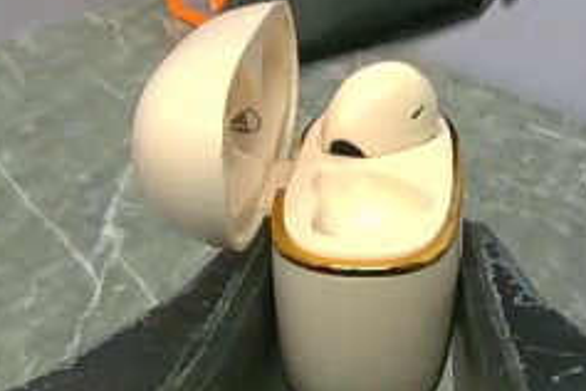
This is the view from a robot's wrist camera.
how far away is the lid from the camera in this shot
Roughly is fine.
approximately 0.11 m

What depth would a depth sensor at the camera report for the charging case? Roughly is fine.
approximately 0.11 m

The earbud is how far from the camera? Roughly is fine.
approximately 0.13 m

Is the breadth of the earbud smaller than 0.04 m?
yes

